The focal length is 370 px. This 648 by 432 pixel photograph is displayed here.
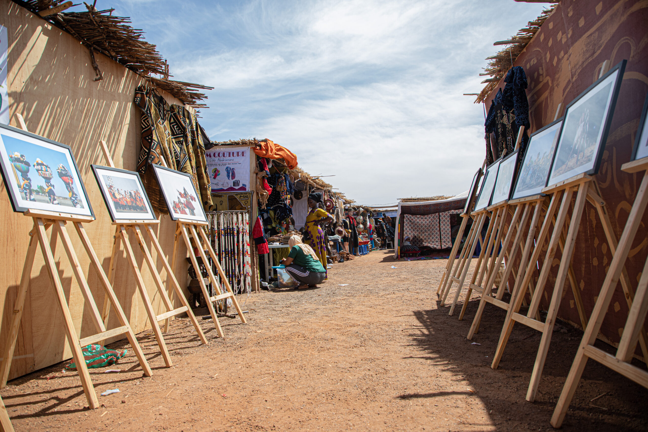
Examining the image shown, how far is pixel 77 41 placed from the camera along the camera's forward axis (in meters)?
3.65

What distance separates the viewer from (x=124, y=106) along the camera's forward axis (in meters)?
4.26

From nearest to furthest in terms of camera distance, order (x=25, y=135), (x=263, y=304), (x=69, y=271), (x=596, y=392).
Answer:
(x=596, y=392)
(x=25, y=135)
(x=69, y=271)
(x=263, y=304)

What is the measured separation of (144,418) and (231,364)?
94 centimetres

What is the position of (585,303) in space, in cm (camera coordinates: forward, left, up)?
(335, -237, -79)

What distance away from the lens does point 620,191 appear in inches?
108

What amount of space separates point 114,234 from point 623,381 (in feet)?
14.3

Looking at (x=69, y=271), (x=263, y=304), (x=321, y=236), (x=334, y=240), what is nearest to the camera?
(x=69, y=271)

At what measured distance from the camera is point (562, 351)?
9.66 feet

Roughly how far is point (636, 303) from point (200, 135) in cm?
555

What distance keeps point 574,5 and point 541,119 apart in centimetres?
116

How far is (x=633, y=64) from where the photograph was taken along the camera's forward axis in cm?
262

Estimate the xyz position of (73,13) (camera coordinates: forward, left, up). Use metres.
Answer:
(3.42, 2.32, 1.88)

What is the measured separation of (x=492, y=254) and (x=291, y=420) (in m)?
2.62

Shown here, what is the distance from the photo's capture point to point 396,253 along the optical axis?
12.7 meters

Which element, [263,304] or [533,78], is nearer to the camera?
[533,78]

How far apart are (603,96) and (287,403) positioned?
2.66m

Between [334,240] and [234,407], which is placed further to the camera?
[334,240]

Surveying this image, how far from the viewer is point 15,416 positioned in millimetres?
2250

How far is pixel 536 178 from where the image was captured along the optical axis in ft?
9.88

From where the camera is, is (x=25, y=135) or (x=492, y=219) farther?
(x=492, y=219)

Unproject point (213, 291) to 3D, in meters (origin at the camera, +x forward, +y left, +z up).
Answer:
(5.73, 1.72, -1.16)

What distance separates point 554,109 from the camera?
3791mm
